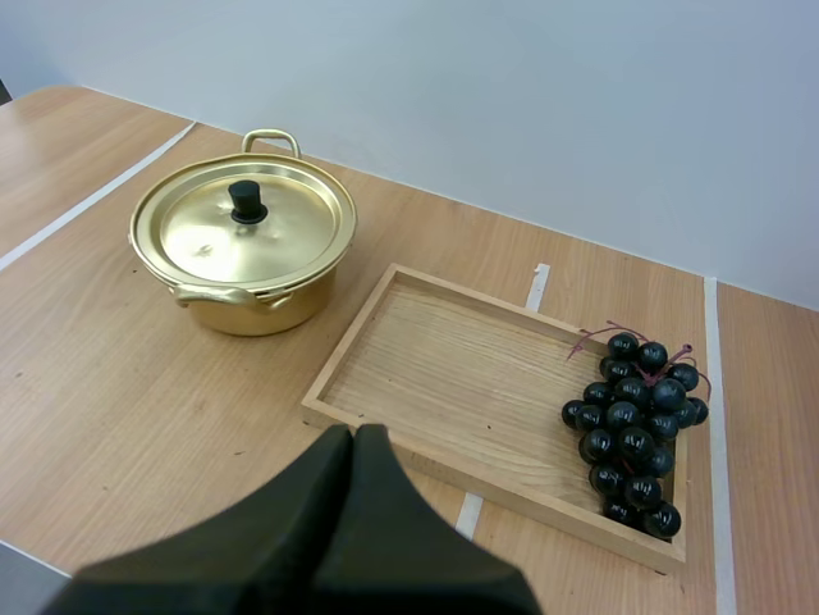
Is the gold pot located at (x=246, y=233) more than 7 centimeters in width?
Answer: yes
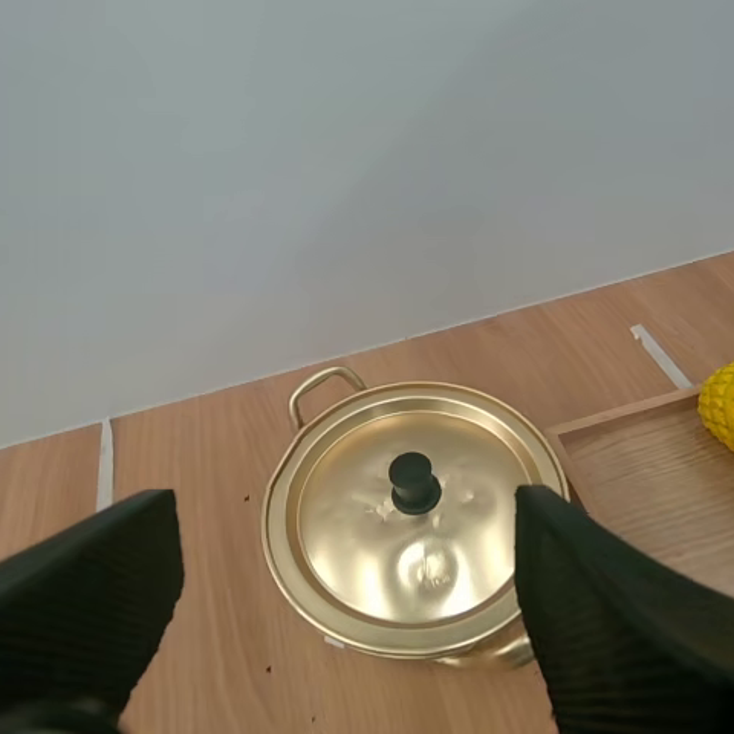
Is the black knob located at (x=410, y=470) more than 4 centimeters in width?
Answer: no
